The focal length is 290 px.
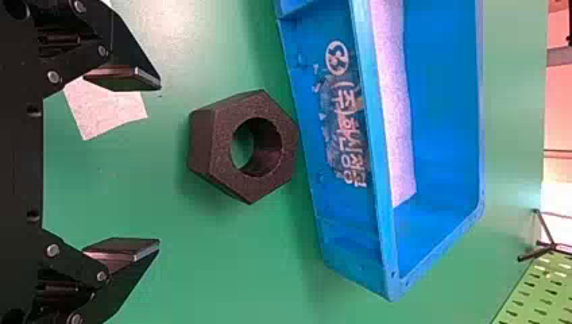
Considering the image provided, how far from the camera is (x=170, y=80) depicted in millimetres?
248

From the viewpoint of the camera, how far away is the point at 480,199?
408 millimetres

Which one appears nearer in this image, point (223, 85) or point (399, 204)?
point (223, 85)

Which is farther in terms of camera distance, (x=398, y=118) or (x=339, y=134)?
(x=398, y=118)

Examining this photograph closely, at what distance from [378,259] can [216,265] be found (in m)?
0.164

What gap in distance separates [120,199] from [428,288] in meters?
0.561

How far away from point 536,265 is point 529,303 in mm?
191

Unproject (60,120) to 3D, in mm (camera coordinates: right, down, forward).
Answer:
(-163, -31, 207)

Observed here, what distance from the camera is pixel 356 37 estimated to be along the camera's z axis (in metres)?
0.226

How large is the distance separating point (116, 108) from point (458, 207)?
439 mm

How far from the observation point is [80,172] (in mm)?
217

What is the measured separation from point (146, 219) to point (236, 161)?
3.85 inches

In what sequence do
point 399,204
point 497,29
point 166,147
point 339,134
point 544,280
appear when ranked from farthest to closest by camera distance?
point 544,280 → point 497,29 → point 399,204 → point 339,134 → point 166,147

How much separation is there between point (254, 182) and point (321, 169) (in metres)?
0.113

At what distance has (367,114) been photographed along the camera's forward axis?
0.243m

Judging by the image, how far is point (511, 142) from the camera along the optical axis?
2.454ft

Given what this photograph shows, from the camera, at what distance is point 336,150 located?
31.3 centimetres

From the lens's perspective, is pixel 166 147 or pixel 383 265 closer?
pixel 166 147

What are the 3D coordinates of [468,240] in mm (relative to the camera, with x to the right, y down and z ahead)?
(405, 171, 646)

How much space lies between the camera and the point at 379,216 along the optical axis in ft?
0.883

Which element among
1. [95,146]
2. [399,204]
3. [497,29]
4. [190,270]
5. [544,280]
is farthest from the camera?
[544,280]

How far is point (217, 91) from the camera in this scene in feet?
0.897

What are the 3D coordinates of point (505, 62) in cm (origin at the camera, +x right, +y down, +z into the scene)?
(50.8, -23.8, 67.1)
